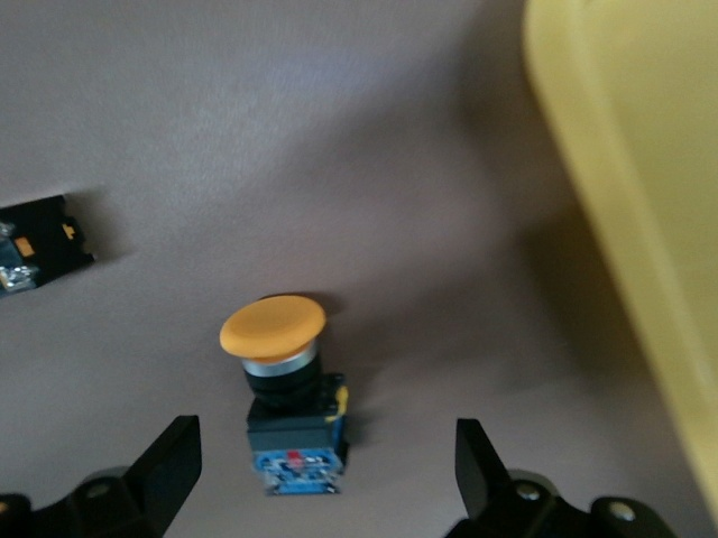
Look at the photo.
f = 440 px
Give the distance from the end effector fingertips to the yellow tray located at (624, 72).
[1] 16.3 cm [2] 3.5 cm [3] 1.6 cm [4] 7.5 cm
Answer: 1
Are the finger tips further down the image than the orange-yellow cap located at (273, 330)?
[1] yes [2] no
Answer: 1
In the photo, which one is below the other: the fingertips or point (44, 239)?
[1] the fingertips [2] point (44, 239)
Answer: 1
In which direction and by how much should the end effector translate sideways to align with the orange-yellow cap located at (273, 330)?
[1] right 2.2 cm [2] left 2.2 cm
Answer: 2
